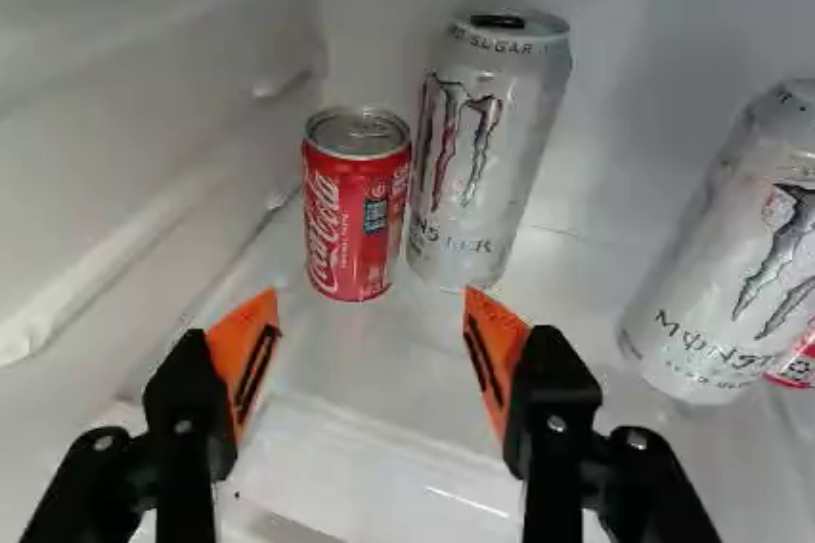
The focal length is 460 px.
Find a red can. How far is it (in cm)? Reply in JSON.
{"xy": [358, 148], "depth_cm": 21.3}
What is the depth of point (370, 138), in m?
0.22
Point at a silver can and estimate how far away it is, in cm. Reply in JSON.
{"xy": [498, 71], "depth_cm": 19.5}
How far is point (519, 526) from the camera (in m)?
0.34
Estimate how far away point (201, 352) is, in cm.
14.2
